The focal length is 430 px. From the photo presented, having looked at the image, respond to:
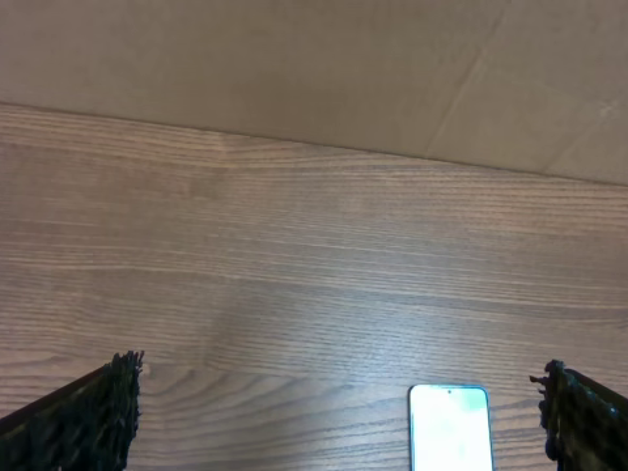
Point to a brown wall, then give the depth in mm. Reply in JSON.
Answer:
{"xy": [317, 66], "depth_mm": 381}

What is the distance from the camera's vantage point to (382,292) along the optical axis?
1.418 feet

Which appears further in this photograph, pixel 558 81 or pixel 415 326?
pixel 415 326

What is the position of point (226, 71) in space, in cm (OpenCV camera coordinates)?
(-8.0, -15.2, 40.1)

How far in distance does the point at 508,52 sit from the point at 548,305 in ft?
0.856

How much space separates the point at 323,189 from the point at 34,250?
0.961 feet

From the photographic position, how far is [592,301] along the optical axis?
0.438 metres

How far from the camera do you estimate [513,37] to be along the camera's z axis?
324mm

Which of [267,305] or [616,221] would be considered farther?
[616,221]

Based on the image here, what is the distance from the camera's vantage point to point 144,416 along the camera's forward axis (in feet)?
1.261

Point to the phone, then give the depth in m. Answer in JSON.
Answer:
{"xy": [450, 425], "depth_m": 0.382}

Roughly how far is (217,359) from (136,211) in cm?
17.5

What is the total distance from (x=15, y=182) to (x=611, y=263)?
25.51 inches

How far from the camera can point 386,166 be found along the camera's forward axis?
19.01 inches

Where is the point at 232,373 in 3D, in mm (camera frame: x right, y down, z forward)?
(-75, 128, 400)

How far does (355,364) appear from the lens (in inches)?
16.00

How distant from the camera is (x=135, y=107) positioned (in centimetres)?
46.9

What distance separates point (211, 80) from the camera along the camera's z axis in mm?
415
